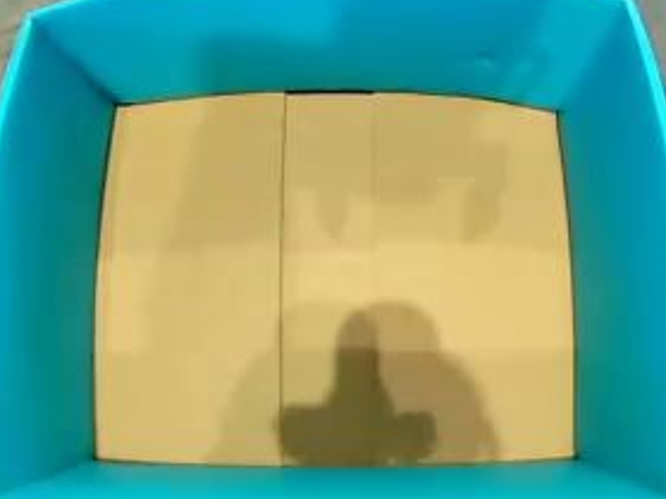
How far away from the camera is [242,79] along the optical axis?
1.198ft

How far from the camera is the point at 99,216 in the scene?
0.364 metres

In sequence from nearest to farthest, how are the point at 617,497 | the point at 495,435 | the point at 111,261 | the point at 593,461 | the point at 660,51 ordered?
the point at 617,497
the point at 593,461
the point at 495,435
the point at 111,261
the point at 660,51

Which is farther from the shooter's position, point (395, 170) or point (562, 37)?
point (395, 170)

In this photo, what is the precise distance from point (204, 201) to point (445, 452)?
0.811ft

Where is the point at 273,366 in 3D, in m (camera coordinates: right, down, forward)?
(-0.041, 0.078, 0.334)

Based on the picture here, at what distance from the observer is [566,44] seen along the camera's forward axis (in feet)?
0.959

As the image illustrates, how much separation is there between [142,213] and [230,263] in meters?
0.083

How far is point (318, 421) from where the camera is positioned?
1.064ft

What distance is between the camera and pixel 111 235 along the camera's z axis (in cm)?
36.2

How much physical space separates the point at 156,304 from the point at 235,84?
17.4 cm

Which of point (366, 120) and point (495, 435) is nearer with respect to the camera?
point (495, 435)

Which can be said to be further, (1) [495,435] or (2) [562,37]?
(1) [495,435]

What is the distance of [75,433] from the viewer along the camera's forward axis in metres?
0.301

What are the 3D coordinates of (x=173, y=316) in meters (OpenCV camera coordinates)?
(-0.114, 0.044, 0.345)

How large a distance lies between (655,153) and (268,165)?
0.841 ft

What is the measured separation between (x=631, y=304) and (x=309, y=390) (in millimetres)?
214

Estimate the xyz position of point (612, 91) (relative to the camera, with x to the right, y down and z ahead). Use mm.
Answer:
(170, -109, 275)

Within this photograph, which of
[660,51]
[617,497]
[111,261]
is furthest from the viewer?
[660,51]

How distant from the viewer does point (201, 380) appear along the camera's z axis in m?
0.334

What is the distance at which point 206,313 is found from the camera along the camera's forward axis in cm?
34.5

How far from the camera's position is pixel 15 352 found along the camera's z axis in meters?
0.247

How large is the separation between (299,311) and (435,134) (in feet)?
0.540
